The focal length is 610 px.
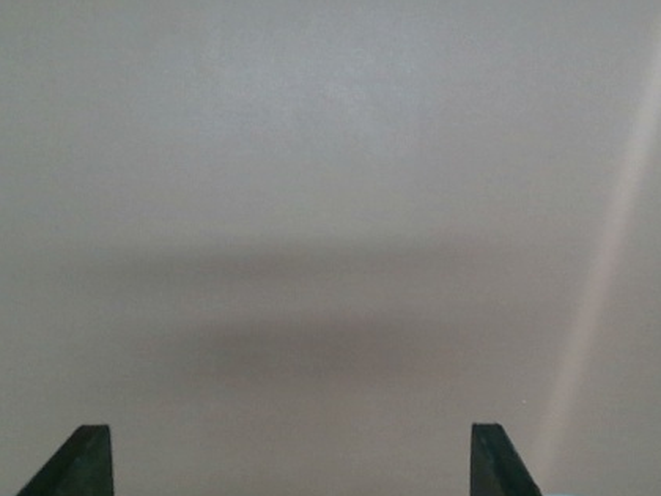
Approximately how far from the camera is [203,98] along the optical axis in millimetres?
524

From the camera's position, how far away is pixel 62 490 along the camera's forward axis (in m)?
0.127

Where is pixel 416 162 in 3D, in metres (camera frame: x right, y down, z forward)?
(0.076, -0.076, 0.540)

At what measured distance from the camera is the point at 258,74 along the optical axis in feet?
1.714

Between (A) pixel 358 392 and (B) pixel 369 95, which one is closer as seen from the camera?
(B) pixel 369 95

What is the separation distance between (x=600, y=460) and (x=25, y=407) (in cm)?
53.5

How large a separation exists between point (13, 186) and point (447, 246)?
38.8 centimetres

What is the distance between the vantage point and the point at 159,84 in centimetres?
52.0

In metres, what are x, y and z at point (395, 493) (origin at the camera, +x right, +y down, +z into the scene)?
(0.061, 0.229, 0.586)

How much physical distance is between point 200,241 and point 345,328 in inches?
5.97

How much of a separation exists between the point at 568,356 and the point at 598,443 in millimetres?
91

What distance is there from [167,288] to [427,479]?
299mm

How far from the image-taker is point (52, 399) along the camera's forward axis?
0.559 m

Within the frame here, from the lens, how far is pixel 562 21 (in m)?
0.526

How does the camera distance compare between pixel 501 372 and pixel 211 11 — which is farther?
pixel 501 372

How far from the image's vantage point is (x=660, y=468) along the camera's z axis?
59.4 centimetres

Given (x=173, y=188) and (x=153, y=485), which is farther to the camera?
(x=153, y=485)

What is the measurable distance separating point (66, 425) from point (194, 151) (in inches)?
10.82

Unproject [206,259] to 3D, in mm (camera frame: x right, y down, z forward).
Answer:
(-110, 9, 546)

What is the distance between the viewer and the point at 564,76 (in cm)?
53.4

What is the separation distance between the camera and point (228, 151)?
1.745 ft
